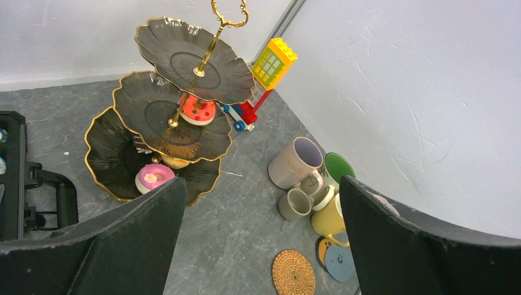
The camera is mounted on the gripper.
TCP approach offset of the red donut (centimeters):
26.7
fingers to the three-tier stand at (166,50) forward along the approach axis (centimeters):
25.4
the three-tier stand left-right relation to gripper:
left
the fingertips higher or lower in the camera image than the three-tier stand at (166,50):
lower
